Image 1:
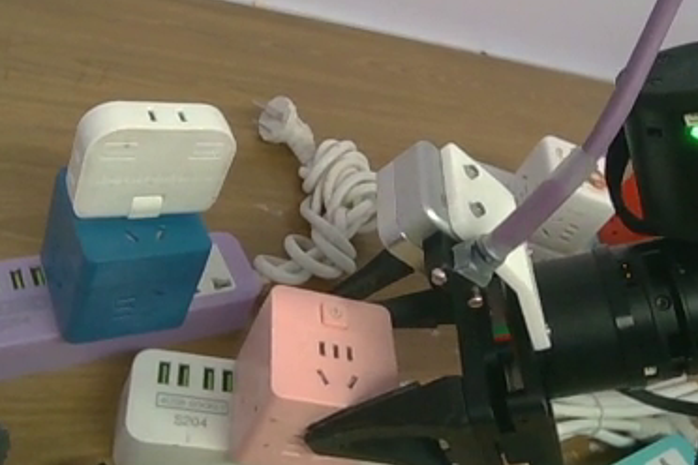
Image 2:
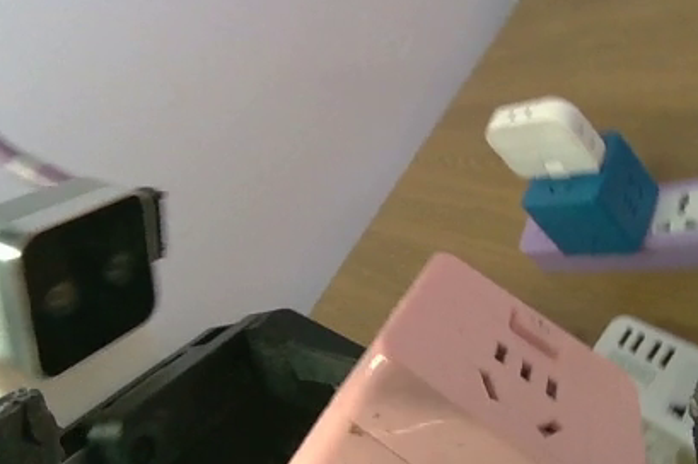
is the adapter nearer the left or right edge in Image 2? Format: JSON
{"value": "right"}
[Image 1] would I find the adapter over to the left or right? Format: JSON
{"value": "left"}
